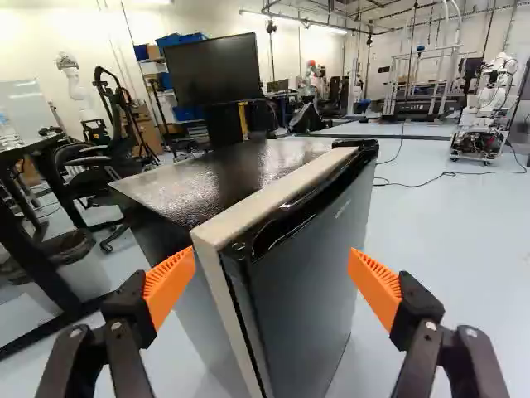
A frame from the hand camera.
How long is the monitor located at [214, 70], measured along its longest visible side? Probably 156.0 centimetres.
